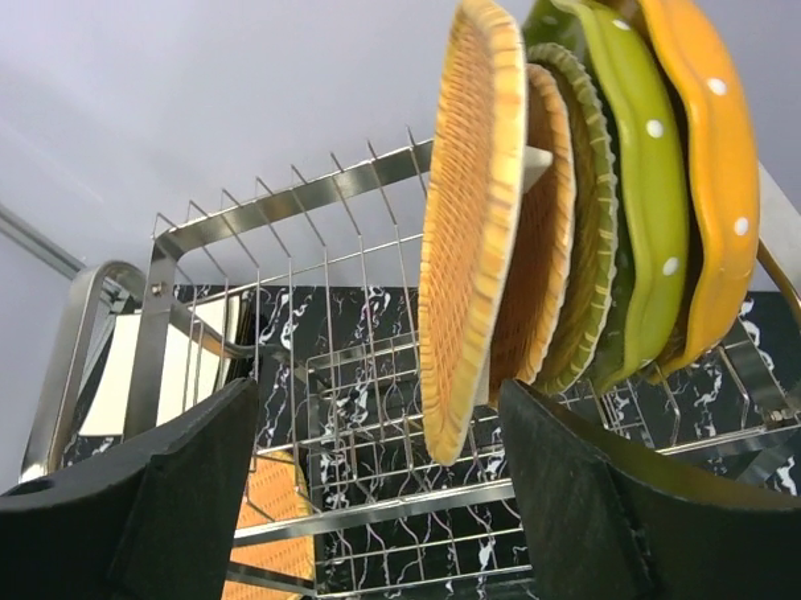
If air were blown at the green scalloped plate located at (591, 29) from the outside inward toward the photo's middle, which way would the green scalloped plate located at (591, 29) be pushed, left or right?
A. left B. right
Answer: A
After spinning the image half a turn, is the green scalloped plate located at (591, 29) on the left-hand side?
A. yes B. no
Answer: A
